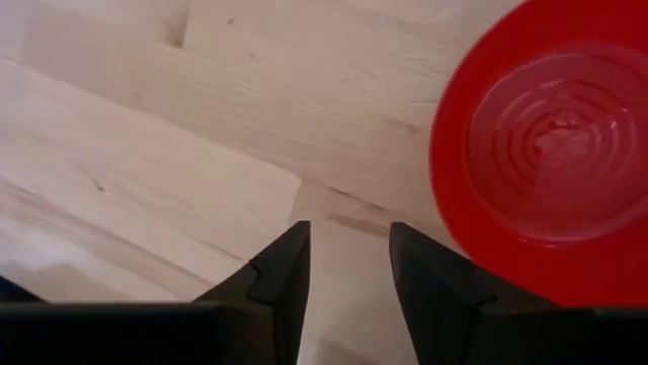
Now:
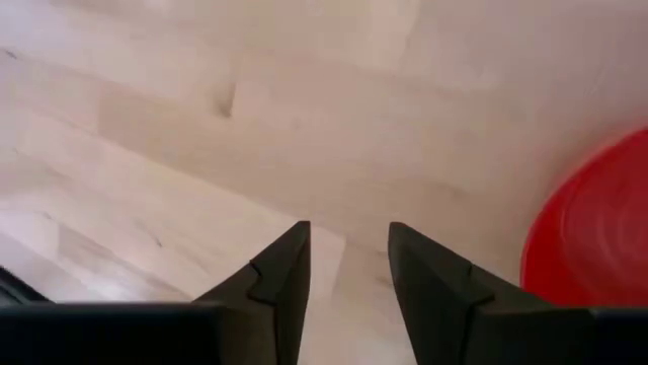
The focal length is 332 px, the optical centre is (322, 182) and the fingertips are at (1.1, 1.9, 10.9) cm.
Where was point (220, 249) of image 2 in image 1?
[169, 193]
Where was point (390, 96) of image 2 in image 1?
[350, 29]
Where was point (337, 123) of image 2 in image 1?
[297, 55]
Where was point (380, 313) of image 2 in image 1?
[336, 254]
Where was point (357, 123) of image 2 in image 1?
[317, 56]
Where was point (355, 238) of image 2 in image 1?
[310, 176]
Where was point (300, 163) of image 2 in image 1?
[255, 98]
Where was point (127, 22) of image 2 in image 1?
out of view
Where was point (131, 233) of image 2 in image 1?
[66, 176]
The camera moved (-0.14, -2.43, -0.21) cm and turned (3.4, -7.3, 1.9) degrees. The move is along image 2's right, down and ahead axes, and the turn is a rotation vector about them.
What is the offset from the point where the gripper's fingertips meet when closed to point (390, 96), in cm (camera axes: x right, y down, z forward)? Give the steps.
In image 1: (350, 29)
Lens distortion: small
Corrected for the turn = (350, 29) rotated by (-3.4, 7.3, -1.9) degrees = (387, 48)
Shift in y = 48 − 96 = -48 px
Pixels from centre = 48 − 182 = -134 px
Depth = (focal length × move down − pixels from centre × move ahead) / shift = (332 × (-2.43) − (-134) × (-0.21)) / (-48) = (-806.76 − 28.14) / (-48) = -834.9 / (-48) = 17.4 cm
Right of the camera = (x − centre x) × depth / focal length = (390 − 322) × 17.4 / 332 = 3.6 cm
Down from the camera = (y − centre y) × depth / focal length = (96 − 182) × 17.4 / 332 = -4.5 cm
Offset = (right, down, depth) − fingertips = (3.6, -4.5, 17.4) − (1.1, 1.9, 10.9) = (2.5, -6.4, 6.5) cm
Is that point where the fingertips would close? no
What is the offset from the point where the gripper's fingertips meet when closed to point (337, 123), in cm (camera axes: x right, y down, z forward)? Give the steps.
In image 1: (297, 55)
Lens distortion: small
Corrected for the turn = (297, 55) rotated by (-3.4, 7.3, -1.9) degrees = (336, 78)
Shift in y = 78 − 123 = -45 px
Pixels from centre = 78 − 182 = -104 px
Depth = (focal length × move down − pixels from centre × move ahead) / shift = (332 × (-2.43) − (-104) × (-0.21)) / (-45) = (-806.76 − 21.84) / (-45) = -828.6 / (-45) = 18.4 cm
Right of the camera = (x − centre x) × depth / focal length = (337 − 322) × 18.4 / 332 = 0.8 cm
Down from the camera = (y − centre y) × depth / focal length = (123 − 182) × 18.4 / 332 = -3.3 cm
Offset = (right, down, depth) − fingertips = (0.8, -3.3, 18.4) − (1.1, 1.9, 10.9) = (-0.3, -5.2, 7.5) cm
Is that point where the fingertips would close? no
